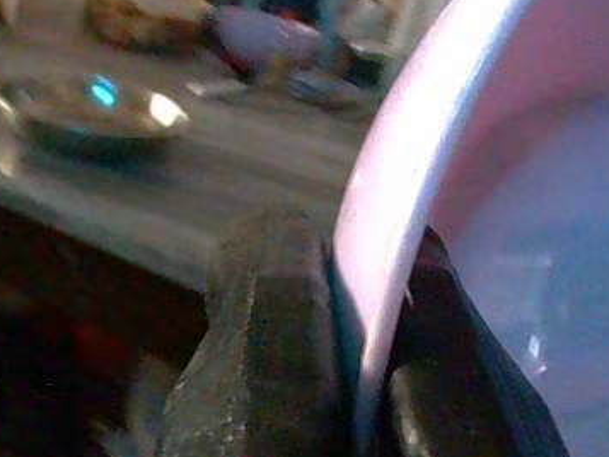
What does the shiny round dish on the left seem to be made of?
It seems to be made of metal.

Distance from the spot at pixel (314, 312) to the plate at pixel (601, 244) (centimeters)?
8.6 cm

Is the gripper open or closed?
Closed on something

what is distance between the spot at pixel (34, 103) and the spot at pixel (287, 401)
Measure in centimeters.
50.1 cm

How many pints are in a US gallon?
8 pints

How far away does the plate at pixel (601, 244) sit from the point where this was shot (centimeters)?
13.3 cm

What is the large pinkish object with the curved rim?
A bowl or basin

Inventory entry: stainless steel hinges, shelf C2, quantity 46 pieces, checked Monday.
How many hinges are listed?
46 pieces

